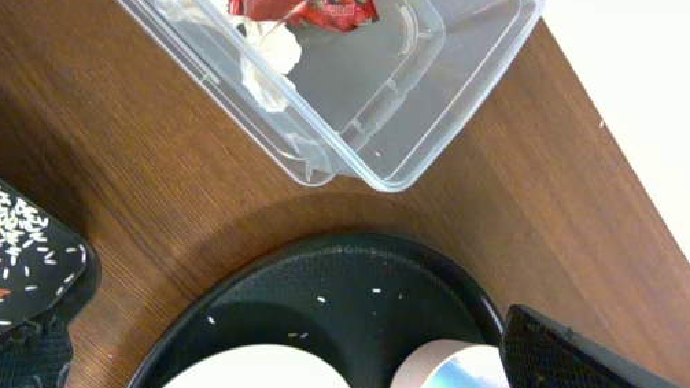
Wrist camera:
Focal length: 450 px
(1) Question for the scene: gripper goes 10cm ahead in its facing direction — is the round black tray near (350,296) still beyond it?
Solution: yes
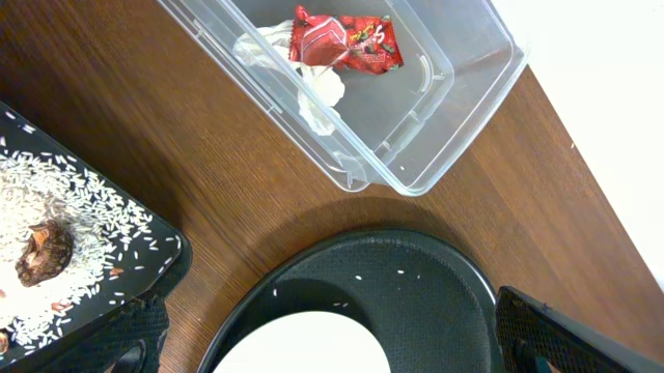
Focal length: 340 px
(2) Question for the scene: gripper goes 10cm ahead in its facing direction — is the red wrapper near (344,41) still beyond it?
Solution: yes
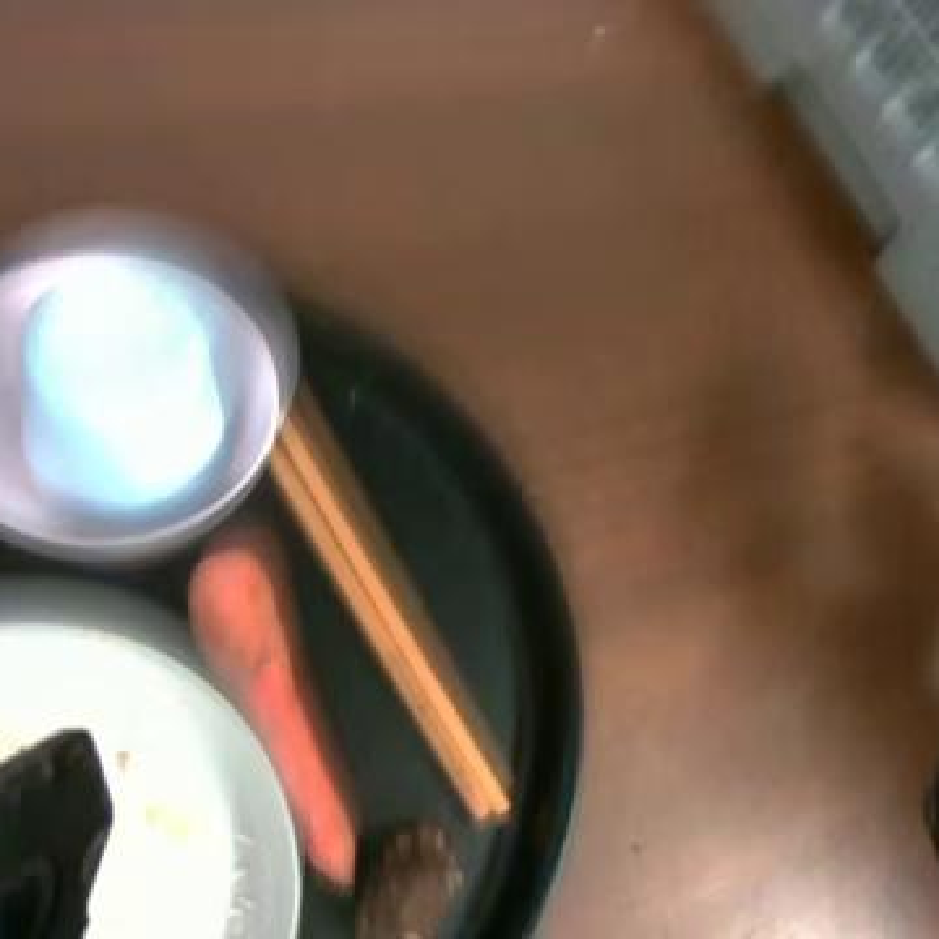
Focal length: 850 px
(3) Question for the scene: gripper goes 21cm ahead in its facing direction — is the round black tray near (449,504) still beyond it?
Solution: yes
